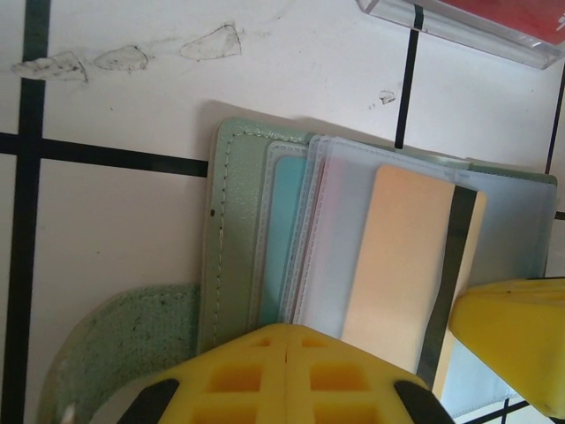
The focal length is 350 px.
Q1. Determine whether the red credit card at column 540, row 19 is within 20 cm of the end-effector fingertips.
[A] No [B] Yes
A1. [B]

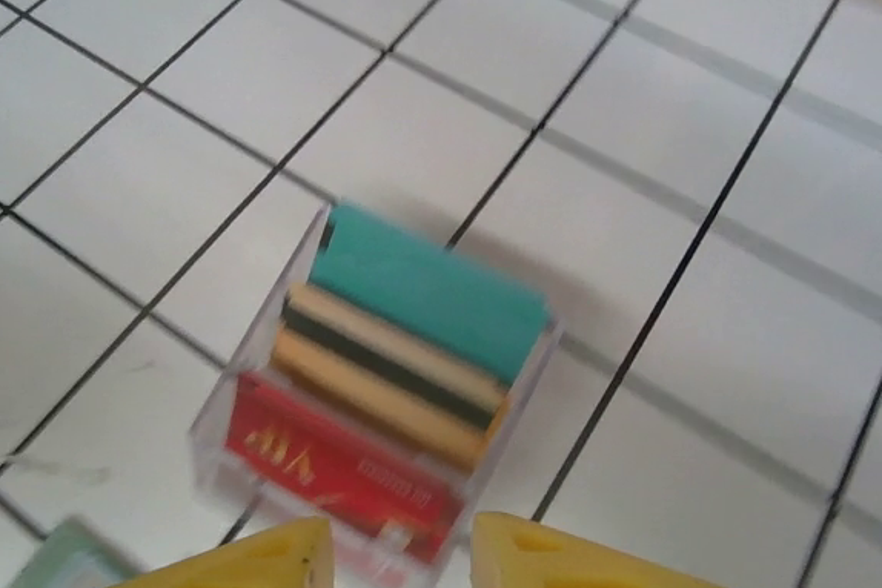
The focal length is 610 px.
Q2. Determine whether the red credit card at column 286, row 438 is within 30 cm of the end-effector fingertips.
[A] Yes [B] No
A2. [A]

